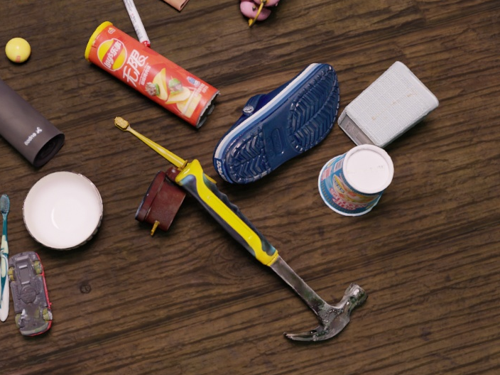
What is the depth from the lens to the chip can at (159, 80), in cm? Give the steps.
Edges: (90, 36), (211, 111)
Actual size across the view ≈ 22.4 cm
Size in pixels = √((211 - 90)² + (111 - 36)²) = 142 px
Focal length ≈ 650 px
Depth = focal length × actual size / size in pixels = 650 × 22.4 / 142 = 102.5 cm
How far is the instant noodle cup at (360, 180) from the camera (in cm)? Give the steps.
Edges: (317, 179), (392, 179)
Actual size across the view ≈ 10.9 cm
Size in pixels = 392 - 317 = 75 px
Depth = focal length × actual size / size in pixels = 650 × 10.9 / 75 = 94.5 cm
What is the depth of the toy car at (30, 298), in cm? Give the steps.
Edges: (21, 252), (37, 335)
Actual size across the view ≈ 12.4 cm
Size in pixels = √((37 - 21)² + (335 - 252)²) = 85 px
Depth = focal length × actual size / size in pixels = 650 × 12.4 / 85 = 94.8 cm
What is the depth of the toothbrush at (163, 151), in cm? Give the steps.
Edges: (115, 117), (215, 183)
Actual size across the view ≈ 18.7 cm
Size in pixels = √((215 - 115)² + (183 - 117)²) = 120 px
Depth = focal length × actual size / size in pixels = 650 × 18.7 / 120 = 101.3 cm
